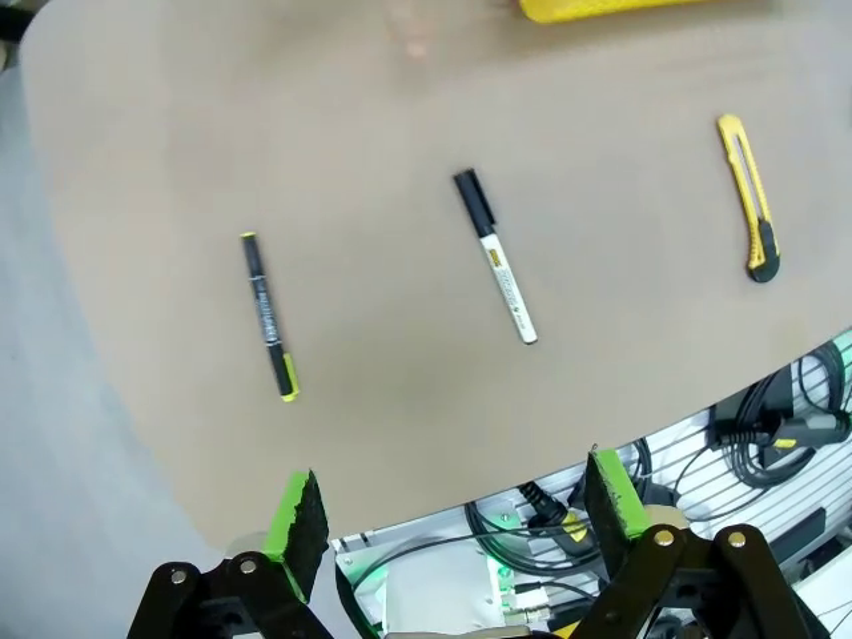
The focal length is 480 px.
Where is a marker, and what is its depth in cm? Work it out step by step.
Location: (466, 180)
Endpoints: (462, 171), (534, 342)
Span in the image = √((534 − 462)² + (342 − 171)²) = 186 px
Actual span ≈ 13.6 cm
Depth = focal length × actual span / span in the image = 480 × 13.6 / 186 = 35.1 cm
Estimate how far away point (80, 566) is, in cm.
143.5
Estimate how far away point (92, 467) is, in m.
1.321
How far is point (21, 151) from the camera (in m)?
1.089
